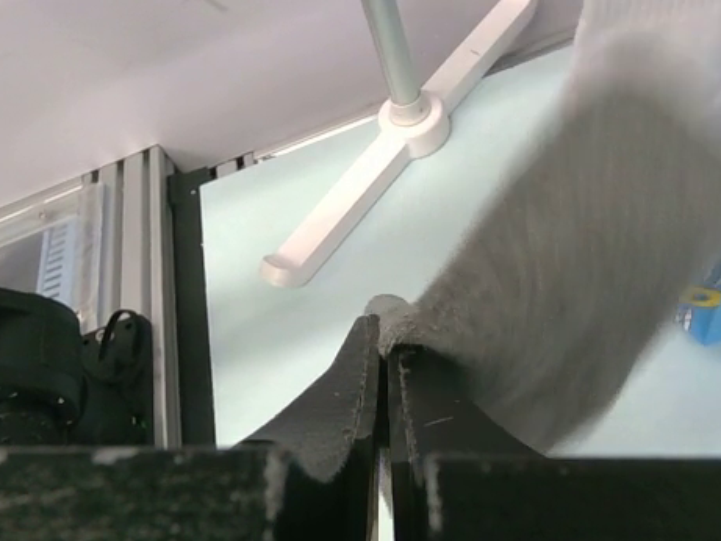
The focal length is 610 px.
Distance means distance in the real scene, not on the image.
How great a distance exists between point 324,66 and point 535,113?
22.2 cm

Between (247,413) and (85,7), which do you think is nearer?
(247,413)

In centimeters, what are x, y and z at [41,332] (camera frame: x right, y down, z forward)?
(-19.1, 3.6, 37.5)

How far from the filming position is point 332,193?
47.8cm

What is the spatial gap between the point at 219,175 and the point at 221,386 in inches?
9.19

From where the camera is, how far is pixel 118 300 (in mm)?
521

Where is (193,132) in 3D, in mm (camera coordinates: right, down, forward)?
(-168, -144, 629)

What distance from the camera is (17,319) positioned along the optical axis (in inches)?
14.61

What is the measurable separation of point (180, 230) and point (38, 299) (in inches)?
7.57

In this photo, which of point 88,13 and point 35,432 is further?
point 88,13

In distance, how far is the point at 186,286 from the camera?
518mm

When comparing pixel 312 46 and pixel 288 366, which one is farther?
pixel 312 46

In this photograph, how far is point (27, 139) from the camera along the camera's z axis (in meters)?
0.61

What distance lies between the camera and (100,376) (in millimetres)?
453

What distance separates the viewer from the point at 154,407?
44.9cm

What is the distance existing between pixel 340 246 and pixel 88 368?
0.693 ft

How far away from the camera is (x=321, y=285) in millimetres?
462

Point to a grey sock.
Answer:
(613,265)
